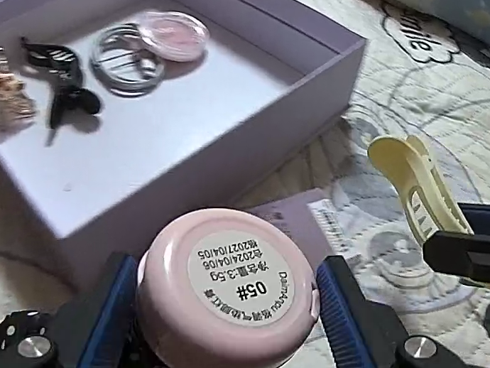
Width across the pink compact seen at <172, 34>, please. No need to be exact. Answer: 5 centimetres
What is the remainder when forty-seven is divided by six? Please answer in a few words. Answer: The remainder is five.
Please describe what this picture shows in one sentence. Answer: A round pink container with a printed label sits between the fingers of a gripper, beside an open lilac box of small accessories on a patterned quilted surface.
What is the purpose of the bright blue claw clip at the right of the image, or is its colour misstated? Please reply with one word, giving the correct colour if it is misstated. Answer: Yellow
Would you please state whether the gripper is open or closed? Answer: The gripper is partly open, with its fingers on either side of an object.
